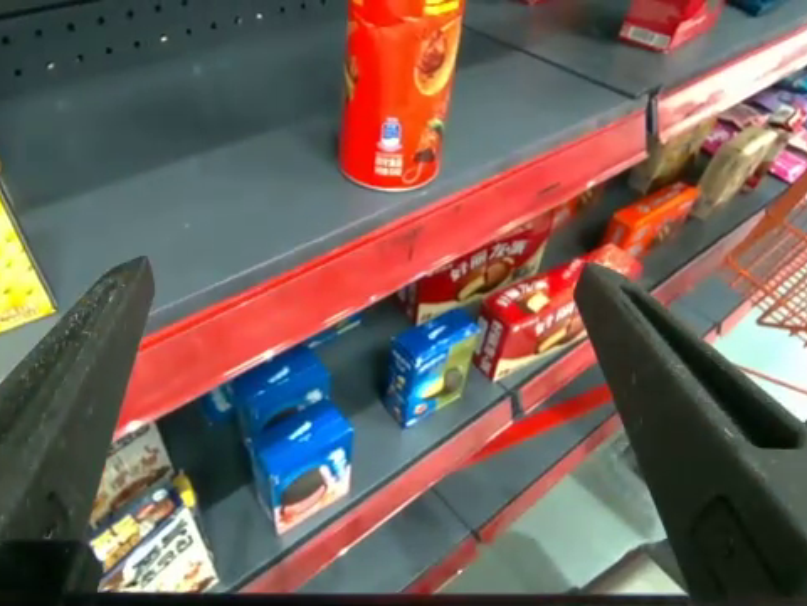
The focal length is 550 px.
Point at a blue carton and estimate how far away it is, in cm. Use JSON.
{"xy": [434, 345], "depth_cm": 61.4}
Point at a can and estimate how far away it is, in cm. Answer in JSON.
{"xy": [400, 31], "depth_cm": 27.4}
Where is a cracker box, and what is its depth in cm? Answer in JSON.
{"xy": [532, 322], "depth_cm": 68.0}
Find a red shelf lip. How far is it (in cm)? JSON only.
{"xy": [214, 344], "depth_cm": 27.2}
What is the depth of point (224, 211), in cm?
31.8
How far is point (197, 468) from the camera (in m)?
0.643
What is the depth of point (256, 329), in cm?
28.4
